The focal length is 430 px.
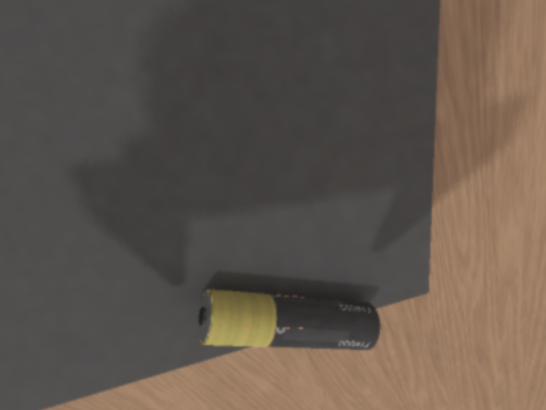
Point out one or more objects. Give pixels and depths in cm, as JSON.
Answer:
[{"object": "battery", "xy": [286, 321], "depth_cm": 14.4}]

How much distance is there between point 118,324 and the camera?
151 millimetres

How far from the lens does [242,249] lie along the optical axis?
5.47 inches

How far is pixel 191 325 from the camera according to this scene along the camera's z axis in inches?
6.30

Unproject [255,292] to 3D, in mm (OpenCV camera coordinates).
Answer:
(-6, 32, 154)

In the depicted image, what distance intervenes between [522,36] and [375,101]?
0.040m

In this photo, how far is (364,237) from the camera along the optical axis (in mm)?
147

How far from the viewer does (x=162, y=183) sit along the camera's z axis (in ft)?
0.381

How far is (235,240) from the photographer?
0.445 feet

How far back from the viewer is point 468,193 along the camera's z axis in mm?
146

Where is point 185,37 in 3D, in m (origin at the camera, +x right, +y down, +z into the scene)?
(-0.019, -0.036, 0.094)

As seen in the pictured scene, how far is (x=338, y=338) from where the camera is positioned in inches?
5.99
